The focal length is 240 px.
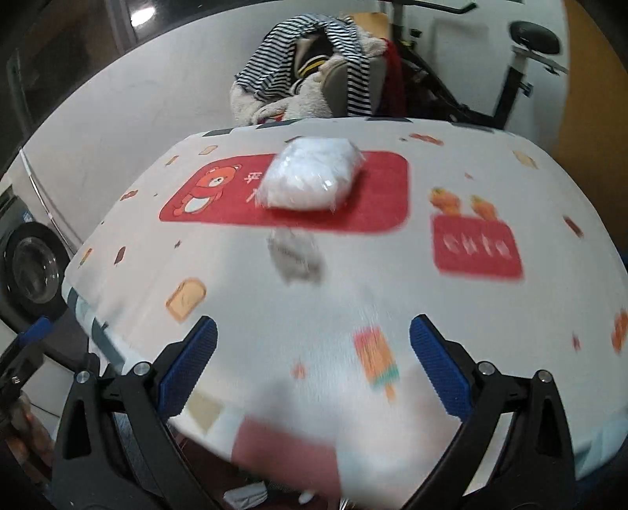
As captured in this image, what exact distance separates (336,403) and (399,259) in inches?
4.98

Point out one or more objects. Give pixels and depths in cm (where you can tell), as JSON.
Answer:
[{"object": "white plastic-wrapped packet", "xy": [309, 174], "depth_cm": 22.4}, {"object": "small crumpled clear wrapper", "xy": [294, 257]}, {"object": "washing machine", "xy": [28, 263]}]

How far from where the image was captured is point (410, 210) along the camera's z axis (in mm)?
236

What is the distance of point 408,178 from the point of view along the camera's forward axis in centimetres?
27.5

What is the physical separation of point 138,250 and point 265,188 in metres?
0.223

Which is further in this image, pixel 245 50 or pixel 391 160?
pixel 245 50

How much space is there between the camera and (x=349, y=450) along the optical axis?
111 millimetres

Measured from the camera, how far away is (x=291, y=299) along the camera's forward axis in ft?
0.638

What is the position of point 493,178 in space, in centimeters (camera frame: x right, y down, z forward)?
(24.4, -10.0, 25.1)

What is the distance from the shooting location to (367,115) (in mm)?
651

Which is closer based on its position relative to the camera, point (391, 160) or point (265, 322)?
point (265, 322)

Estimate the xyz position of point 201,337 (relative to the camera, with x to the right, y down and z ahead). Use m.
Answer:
(-0.049, 0.037, 0.092)

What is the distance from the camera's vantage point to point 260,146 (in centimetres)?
43.2

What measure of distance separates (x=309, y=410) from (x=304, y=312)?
7.6cm

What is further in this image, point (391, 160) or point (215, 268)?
point (391, 160)

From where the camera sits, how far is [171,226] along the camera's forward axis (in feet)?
1.011

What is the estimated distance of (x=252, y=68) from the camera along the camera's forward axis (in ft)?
2.383

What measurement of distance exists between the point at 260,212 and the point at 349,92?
1.765 ft
